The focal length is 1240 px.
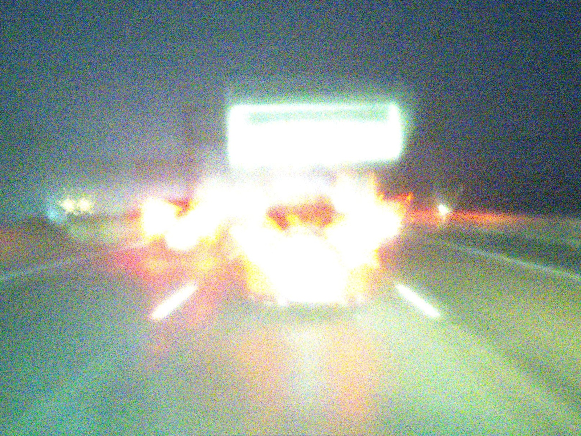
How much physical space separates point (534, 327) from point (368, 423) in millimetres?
7324

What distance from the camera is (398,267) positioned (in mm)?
15055

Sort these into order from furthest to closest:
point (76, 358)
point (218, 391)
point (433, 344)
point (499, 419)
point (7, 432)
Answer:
point (433, 344) → point (76, 358) → point (218, 391) → point (499, 419) → point (7, 432)

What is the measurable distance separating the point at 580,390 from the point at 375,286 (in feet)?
16.3

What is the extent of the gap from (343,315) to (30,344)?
12.7ft

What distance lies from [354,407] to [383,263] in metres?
5.98

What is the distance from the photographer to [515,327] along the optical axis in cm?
1564

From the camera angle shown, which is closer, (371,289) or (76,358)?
(76,358)

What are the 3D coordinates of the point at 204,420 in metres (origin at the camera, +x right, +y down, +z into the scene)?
(-0.61, 1.41, 8.74)

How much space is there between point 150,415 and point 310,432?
4.18ft

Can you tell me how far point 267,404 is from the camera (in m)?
9.37

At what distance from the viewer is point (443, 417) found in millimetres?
9010

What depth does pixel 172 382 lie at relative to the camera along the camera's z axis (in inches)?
422

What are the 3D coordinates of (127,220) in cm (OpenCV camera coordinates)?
(-428, 7, 3268)

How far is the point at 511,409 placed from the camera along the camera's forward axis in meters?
9.25

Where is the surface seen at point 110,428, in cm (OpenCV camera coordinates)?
(-119, 138, 818)

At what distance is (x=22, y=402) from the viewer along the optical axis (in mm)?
9491

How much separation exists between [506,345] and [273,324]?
10.1ft

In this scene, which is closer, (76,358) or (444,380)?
(444,380)

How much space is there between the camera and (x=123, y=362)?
38.3 ft

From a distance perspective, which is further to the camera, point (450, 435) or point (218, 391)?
point (218, 391)

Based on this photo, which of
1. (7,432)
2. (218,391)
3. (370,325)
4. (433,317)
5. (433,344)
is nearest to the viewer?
(7,432)

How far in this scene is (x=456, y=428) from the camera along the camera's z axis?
8534mm
